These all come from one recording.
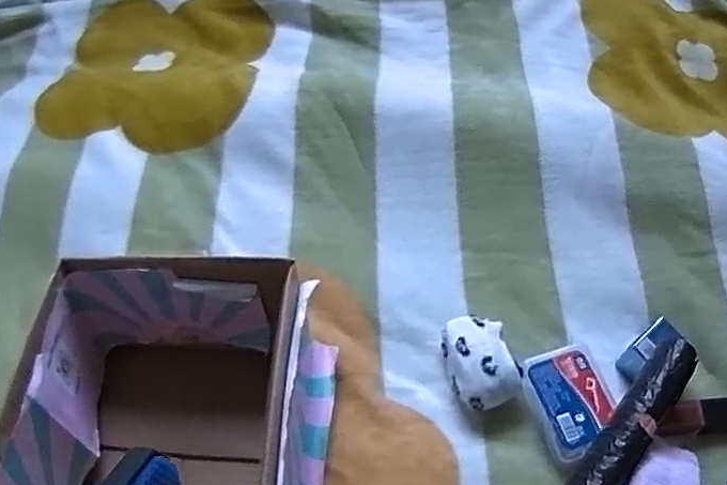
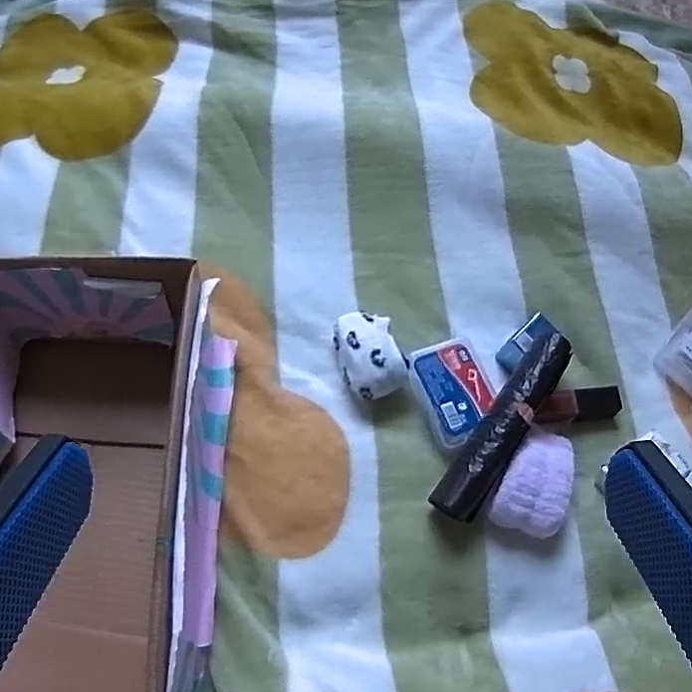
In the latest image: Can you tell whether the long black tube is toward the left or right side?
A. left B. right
B.
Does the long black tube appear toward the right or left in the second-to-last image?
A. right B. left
A.
